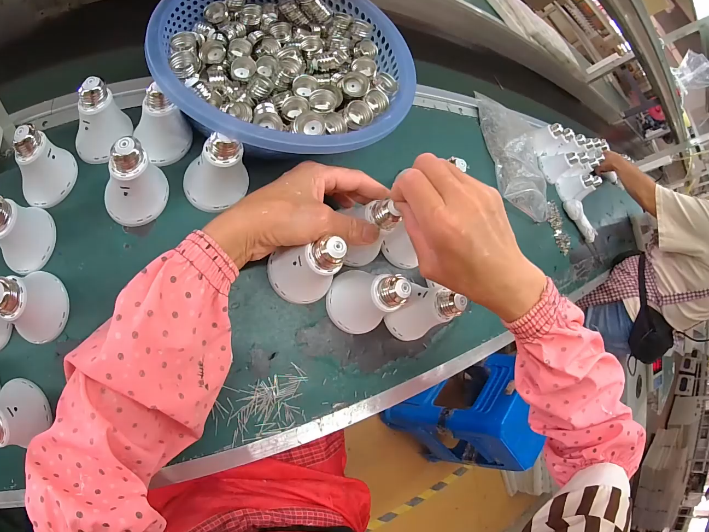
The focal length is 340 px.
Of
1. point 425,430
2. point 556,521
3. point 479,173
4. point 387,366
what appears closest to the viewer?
point 556,521

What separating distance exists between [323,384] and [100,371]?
0.21 metres

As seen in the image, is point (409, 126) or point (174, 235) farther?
point (409, 126)

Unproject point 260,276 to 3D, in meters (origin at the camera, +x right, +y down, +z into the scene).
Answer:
(-0.089, 0.010, 0.313)

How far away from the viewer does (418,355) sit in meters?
0.37

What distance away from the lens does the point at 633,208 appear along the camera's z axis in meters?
0.99

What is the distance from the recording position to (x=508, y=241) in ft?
0.77

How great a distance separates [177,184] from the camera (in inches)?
11.39

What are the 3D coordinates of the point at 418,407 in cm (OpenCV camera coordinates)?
(21.3, 45.7, 101.2)

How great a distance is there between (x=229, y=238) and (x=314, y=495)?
1.176ft

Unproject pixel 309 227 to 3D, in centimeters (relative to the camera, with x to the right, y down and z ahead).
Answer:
(-3.4, -3.0, 25.5)

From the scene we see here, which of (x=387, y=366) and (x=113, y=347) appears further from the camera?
(x=387, y=366)

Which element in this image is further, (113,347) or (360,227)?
(360,227)

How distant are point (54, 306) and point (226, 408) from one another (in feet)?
0.61

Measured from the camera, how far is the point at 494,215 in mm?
231

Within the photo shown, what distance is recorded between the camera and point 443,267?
0.804 feet

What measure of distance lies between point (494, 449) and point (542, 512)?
0.76m

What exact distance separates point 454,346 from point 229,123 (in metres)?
0.35

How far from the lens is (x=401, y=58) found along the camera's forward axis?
33.0 centimetres

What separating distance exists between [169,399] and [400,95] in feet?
1.14

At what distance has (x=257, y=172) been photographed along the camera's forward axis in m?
0.32

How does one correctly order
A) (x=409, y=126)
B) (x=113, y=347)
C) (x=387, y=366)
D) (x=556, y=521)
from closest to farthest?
(x=113, y=347), (x=556, y=521), (x=387, y=366), (x=409, y=126)

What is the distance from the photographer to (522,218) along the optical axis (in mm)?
535
